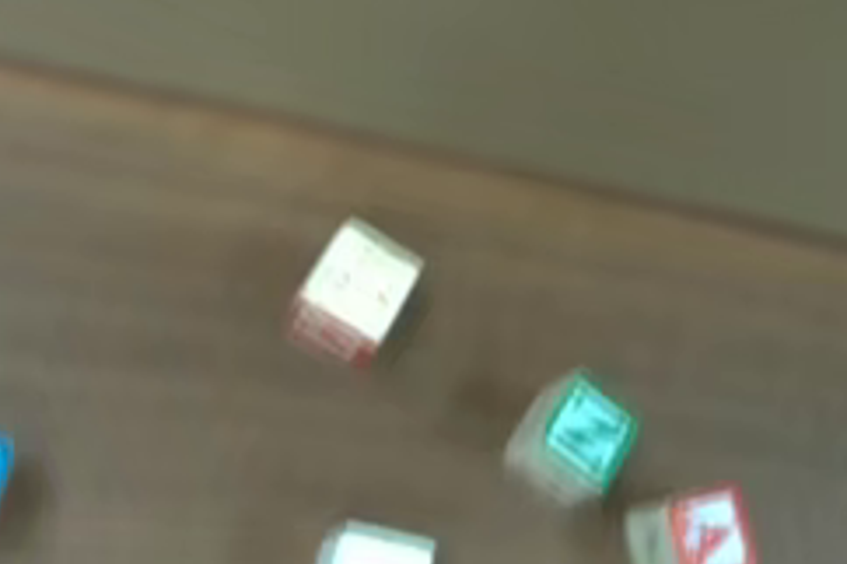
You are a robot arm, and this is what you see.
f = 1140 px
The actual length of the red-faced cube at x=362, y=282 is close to forty-five millimetres.
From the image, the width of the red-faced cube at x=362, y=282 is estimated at thirty-one millimetres.
